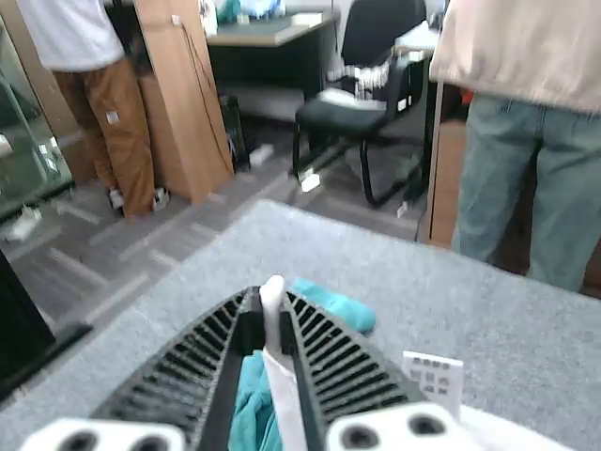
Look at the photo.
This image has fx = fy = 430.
distance from point (141, 121) to point (53, 227), in m?
=> 0.74 m.
How far is point (380, 307) from point (370, 32), in m?
=> 1.86 m.
distance camera point (593, 52)
(Unit: m)
=> 0.76 m.
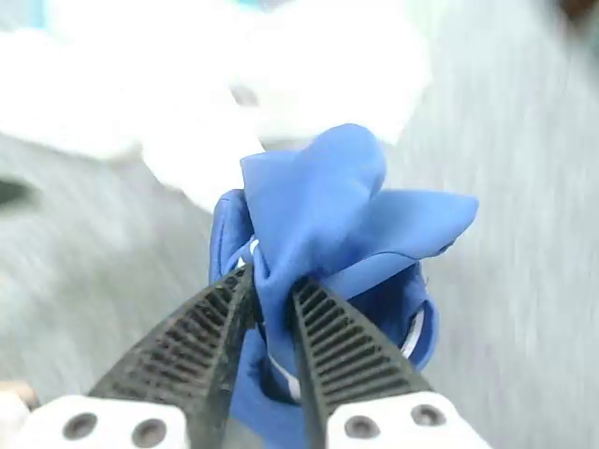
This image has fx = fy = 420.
distance from point (311, 106) to point (449, 351), in m?
=> 0.23 m.
How far is point (237, 80) from point (552, 361), in m?
=> 0.34 m.
distance camera point (346, 394)
(Unit: m)
=> 0.08 m.
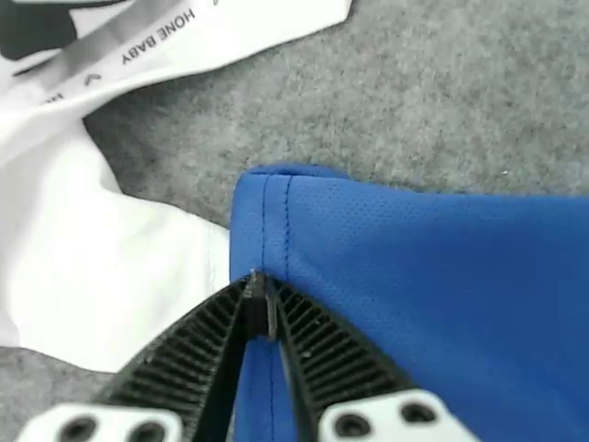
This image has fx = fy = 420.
distance from point (121, 110) to point (171, 394), in m?
=> 0.09 m.
How far is point (176, 37) from point (567, 258), in m?
=> 0.13 m.
distance camera point (176, 37)
(Unit: m)
=> 0.13 m.
